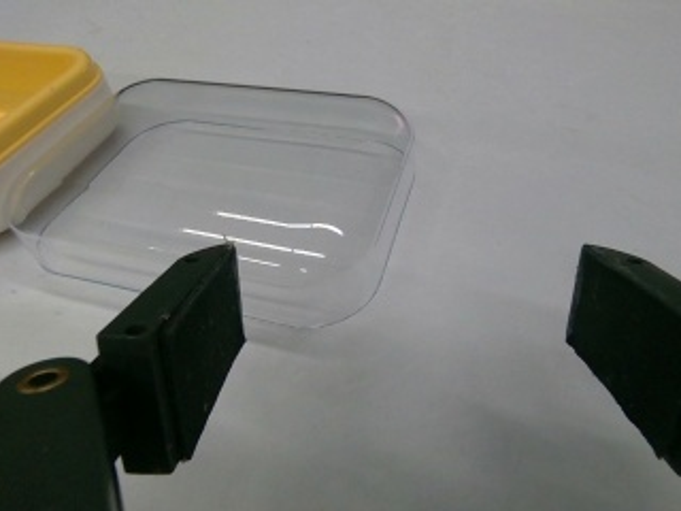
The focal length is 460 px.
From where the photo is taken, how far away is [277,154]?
0.20m

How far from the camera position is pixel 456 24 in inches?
10.49

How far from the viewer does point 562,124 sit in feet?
0.64

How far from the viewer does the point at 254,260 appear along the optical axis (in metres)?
0.16

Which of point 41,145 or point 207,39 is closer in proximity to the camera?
point 41,145

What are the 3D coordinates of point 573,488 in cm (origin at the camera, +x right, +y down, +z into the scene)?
(5.4, 5.4, 10.4)

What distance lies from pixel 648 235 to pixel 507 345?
69mm

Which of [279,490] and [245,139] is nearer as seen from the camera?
[279,490]

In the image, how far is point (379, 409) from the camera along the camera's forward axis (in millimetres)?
122

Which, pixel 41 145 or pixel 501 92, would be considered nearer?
pixel 41 145

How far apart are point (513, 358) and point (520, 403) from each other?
0.01m

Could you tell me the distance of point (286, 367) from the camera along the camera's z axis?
0.435 feet

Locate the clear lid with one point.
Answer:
(235, 192)

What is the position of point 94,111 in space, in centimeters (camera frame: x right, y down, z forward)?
(-10.0, -5.9, 19.3)

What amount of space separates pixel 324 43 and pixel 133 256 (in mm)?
167

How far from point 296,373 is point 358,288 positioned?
0.109ft

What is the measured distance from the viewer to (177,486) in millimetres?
115

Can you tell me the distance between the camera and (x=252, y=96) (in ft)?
0.75
